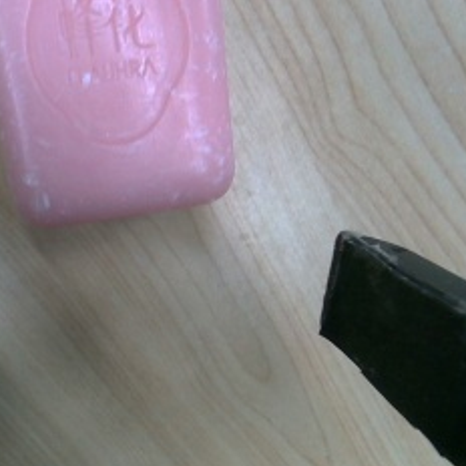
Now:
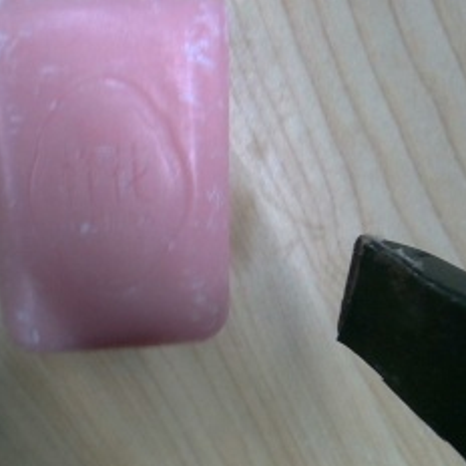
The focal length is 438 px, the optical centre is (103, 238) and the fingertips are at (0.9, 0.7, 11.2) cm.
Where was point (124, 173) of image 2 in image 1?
[121, 18]
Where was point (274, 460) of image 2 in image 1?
[290, 354]
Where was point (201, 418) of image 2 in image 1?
[214, 315]
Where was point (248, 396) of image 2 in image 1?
[258, 288]
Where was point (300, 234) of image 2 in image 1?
[294, 111]
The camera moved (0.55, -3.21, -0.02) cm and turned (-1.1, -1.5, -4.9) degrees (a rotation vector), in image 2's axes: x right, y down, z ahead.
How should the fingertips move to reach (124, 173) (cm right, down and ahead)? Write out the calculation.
Same point in image 1: (121, 18)
Lens distortion: small
Corrected for the turn = (121, 18) rotated by (1.1, 1.5, 4.9) degrees = (152, 10)
Parallax in y = 10 − 173 = -163 px
Pixels from centre = 10 − 238 = -228 px
Depth = (focal length × move down − pixels from centre × move ahead) ÷ parallax = (438 × (-3.21) − (-228) × (-0.02)) ÷ (-163) = (-1405.98 − 4.56) ÷ (-163) = -1410.54 ÷ (-163) = 8.7 cm
Right of the camera = (x − centre x) × depth ÷ focal length = (124 − 103) × 8.7 ÷ 438 = 0.4 cm
Down from the camera = (y − centre y) × depth ÷ focal length = (173 − 238) × 8.7 ÷ 438 = -1.3 cm
Offset = (right, down, depth) − fingertips = (0.4, -1.3, 8.7) − (0.9, 0.7, 11.2) = (-0.5, -2.0, -2.5) cm
Between the fingers? no
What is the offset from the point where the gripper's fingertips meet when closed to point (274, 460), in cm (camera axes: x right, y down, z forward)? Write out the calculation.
Same point in image 1: (290, 354)
Lens distortion: small
Corrected for the turn = (290, 354) rotated by (1.1, 1.5, 4.9) degrees = (292, 362)
Parallax in y = 362 − 460 = -98 px
Pixels from centre = 362 − 238 = 124 px
Depth = (focal length × move down − pixels from centre × move ahead) ÷ parallax = (438 × (-3.21) − 124 × (-0.02)) ÷ (-98) = (-1405.98 − (-2.48)) ÷ (-98) = -1403.5 ÷ (-98) = 14.3 cm
Right of the camera = (x − centre x) × depth ÷ focal length = (274 − 103) × 14.3 ÷ 438 = 5.6 cm
Down from the camera = (y − centre y) × depth ÷ focal length = (460 − 238) × 14.3 ÷ 438 = 7.2 cm
Offset = (right, down, depth) − fingertips = (5.6, 7.2, 14.3) − (0.9, 0.7, 11.2) = (4.7, 6.5, 3.1) cm
Between the fingers? no
